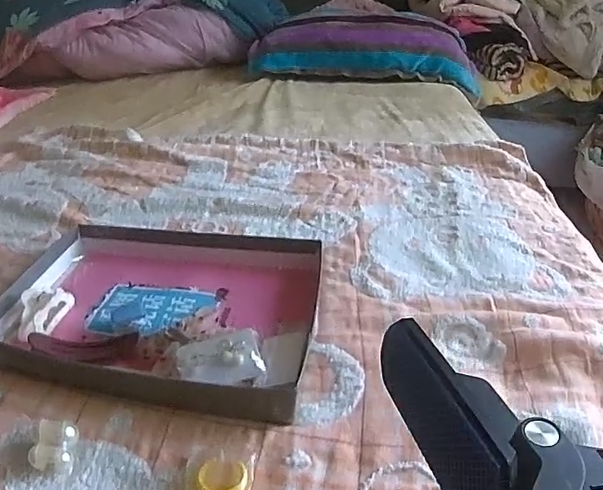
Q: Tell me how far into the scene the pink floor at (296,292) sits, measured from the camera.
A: 535 millimeters
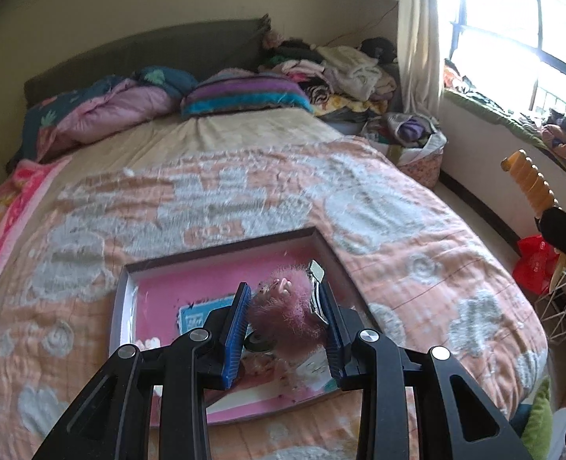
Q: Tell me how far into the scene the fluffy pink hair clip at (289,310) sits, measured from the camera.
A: 91 millimeters
